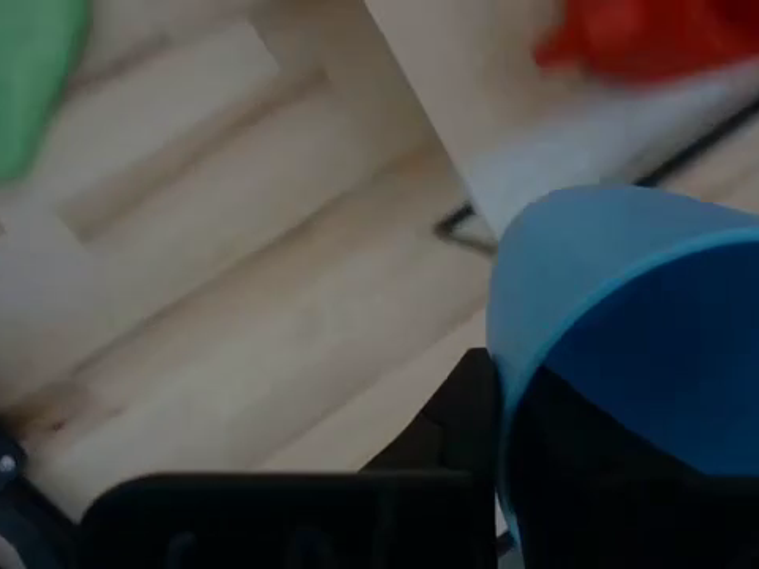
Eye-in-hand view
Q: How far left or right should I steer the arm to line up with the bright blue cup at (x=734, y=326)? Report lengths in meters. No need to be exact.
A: right 0.07
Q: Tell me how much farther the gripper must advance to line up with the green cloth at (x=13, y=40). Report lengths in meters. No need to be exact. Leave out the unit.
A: 0.23
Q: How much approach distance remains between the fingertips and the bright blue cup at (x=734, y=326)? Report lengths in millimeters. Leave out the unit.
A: 29
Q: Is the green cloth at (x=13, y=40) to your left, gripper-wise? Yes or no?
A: Yes
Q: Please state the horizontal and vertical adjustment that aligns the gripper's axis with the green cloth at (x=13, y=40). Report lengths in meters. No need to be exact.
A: left 0.27; up 0.09
